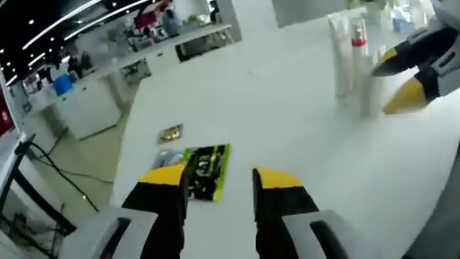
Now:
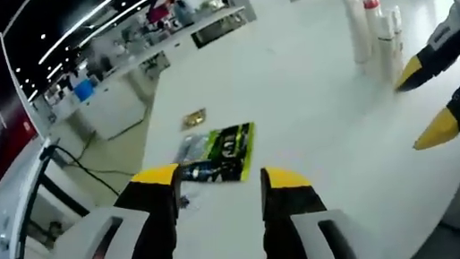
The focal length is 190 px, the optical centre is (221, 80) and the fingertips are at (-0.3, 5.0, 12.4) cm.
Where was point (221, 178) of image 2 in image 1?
[194, 197]
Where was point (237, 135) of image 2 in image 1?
[212, 156]
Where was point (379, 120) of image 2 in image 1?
[354, 152]
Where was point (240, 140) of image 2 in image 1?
[214, 161]
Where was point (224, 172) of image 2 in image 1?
[197, 191]
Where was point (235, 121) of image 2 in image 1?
[211, 142]
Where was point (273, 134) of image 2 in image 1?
[250, 155]
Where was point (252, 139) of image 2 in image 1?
[227, 161]
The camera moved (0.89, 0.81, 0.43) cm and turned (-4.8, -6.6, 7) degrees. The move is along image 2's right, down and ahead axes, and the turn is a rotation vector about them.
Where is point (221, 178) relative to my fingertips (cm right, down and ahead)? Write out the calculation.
Match in image 1: (194, 197)
Lens distortion: too large to triangulate
Depth ~ 25.8 cm
Right of the camera ~ 0.0 cm
Down from the camera ~ 14.7 cm
From the fingertips = (right, down, depth) - fingertips = (0.0, 14.7, 25.8) - (-0.3, 5.0, 12.4) = (0.3, 9.7, 13.4) cm
If I closed now, would that point be between the fingertips? no
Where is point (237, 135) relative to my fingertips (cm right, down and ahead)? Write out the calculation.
Match in image 1: (212, 156)
Lens distortion: small
Corrected for the turn = (212, 156) rotated by (4.8, 6.6, -7) degrees = (242, 138)
Disparity in x = 242 - 237 = 5 px, too small to triangulate
Depth ~ 32.8 cm
Right of the camera ~ 2.8 cm
Down from the camera ~ 9.8 cm
From the fingertips = (right, down, depth) - fingertips = (2.8, 9.8, 32.8) - (-0.3, 5.0, 12.4) = (3.1, 4.8, 20.4) cm
If I closed now, would that point be between the fingertips? no
